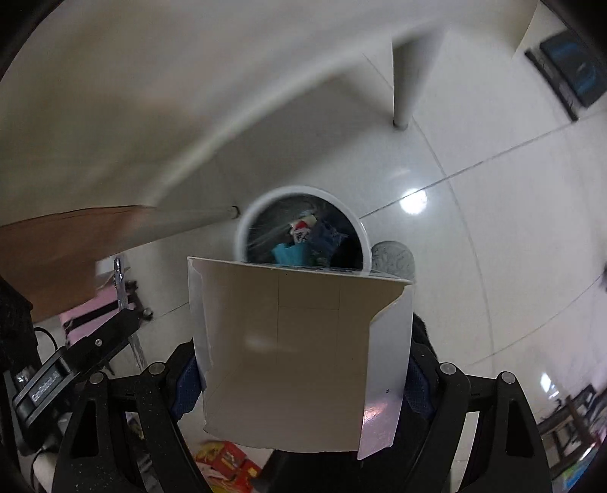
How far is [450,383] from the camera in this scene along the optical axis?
6.2 cm

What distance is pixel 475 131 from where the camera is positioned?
1.409ft

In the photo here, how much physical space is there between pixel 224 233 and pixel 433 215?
62.8 cm

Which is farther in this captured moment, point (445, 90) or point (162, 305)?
point (162, 305)

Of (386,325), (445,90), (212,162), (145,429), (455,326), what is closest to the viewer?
(145,429)

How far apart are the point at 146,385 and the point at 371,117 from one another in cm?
66.5

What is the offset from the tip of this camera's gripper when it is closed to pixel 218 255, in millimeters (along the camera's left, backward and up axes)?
(273, -637, 46)

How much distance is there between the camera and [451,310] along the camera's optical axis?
0.557 metres

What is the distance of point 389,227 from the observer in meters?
0.573

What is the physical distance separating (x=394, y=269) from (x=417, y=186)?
230 mm

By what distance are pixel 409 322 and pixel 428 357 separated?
0.023 meters

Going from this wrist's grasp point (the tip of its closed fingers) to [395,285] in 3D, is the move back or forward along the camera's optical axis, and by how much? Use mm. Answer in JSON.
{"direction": "back", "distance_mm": 50}

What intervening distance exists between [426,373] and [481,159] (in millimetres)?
651

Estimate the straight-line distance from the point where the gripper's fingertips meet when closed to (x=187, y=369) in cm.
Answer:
6.9

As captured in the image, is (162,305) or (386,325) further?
(162,305)

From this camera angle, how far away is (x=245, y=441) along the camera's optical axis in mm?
76

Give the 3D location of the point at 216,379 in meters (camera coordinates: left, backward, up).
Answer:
(0.033, -0.081, -0.049)

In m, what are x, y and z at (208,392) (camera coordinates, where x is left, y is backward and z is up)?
(0.037, -0.080, -0.055)

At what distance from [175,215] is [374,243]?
49.8 centimetres

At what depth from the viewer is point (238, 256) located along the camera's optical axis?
0.457m

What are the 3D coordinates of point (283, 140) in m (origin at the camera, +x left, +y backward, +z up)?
(0.043, -0.610, 0.334)

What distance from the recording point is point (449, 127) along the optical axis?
0.454m

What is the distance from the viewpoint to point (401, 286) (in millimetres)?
77

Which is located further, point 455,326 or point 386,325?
point 455,326

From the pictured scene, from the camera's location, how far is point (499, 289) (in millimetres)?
493

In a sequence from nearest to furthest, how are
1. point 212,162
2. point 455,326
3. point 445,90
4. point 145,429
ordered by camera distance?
point 145,429 → point 445,90 → point 455,326 → point 212,162

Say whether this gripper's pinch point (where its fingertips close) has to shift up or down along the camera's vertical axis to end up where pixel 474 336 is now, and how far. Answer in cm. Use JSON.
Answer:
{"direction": "down", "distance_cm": 20.3}
